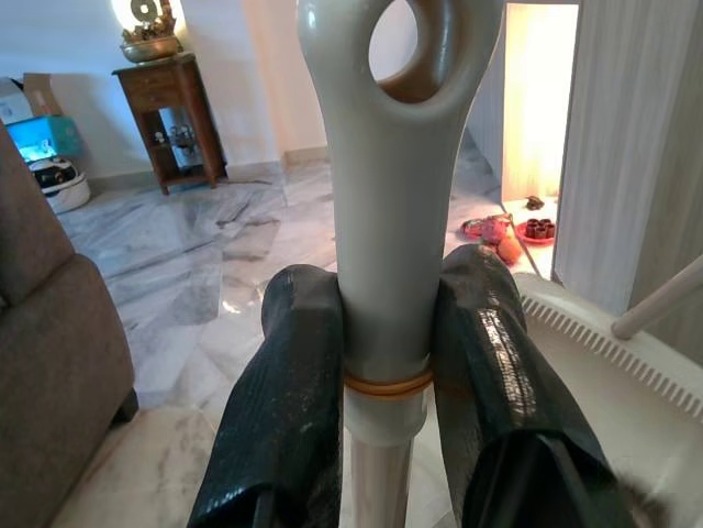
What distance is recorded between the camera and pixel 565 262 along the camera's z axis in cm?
113.6

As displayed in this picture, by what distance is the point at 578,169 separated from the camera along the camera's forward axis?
1001mm

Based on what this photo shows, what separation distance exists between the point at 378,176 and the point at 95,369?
1.07 metres

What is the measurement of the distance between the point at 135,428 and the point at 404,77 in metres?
1.24

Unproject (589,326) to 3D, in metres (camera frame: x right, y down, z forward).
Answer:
(0.205, 0.056, 0.389)

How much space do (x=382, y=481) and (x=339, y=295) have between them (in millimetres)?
65

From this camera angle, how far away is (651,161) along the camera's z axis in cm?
72.1

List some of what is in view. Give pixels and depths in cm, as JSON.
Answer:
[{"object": "broom handle", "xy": [386, 220], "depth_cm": 7.3}]

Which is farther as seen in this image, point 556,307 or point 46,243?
point 46,243

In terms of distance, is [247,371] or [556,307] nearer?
[247,371]

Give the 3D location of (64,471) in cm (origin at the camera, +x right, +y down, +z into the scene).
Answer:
(-57.4, 41.5, 88.1)

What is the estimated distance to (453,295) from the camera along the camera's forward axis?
8.3cm

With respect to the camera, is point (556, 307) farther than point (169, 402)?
No

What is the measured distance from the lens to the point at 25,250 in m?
0.83

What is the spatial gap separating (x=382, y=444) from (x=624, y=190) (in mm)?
872

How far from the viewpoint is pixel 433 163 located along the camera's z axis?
0.07 metres

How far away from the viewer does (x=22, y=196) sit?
2.738 ft

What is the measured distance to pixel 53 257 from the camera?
0.88 m
